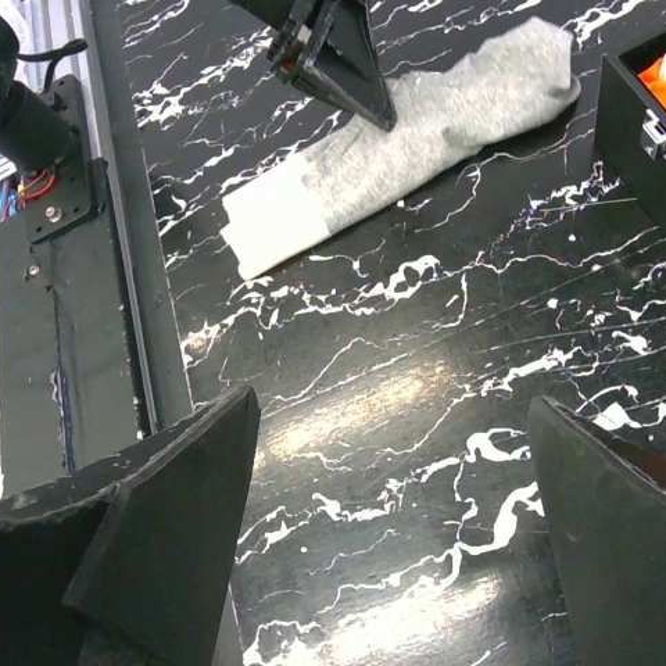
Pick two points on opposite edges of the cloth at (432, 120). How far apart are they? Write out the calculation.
Actual size ≈ 29.6 cm
Opposite edges: (223, 232), (571, 47)
Apparent size = √((571 − 223)² + (232 − 47)²) = 394 px
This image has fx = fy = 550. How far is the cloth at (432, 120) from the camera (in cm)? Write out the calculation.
Distance = focal length × actual size / apparent size = 550 × 29.6 / 394 = 41.3 cm
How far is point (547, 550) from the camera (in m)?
0.296
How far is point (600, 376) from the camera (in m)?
0.322
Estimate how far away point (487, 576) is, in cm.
29.9
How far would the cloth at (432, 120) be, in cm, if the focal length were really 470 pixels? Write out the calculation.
Distance = focal length × actual size / apparent size = 470 × 29.6 / 394 = 35.3 cm
